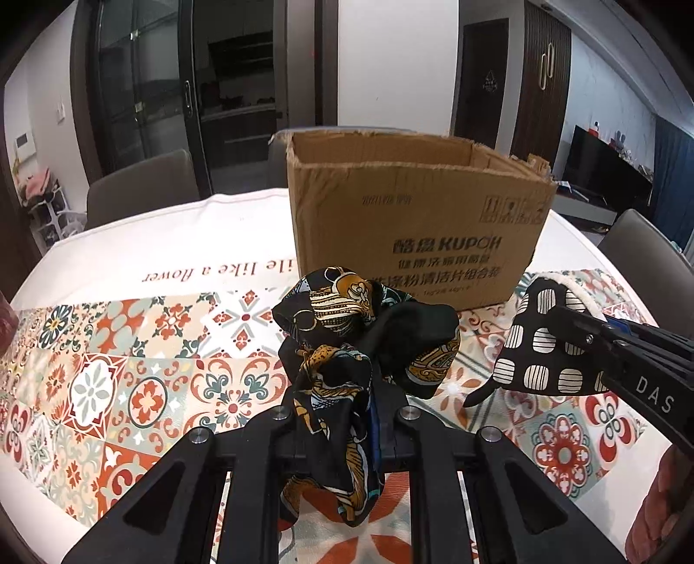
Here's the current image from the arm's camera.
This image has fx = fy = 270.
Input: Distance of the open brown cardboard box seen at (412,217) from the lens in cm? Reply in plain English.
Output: Close to 17.1 centimetres.
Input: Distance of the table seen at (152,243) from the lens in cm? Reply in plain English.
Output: Close to 37.3 centimetres.
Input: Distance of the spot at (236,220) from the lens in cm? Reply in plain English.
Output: Close to 40.9 centimetres.
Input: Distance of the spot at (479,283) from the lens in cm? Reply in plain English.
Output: Close to 23.3 centimetres.
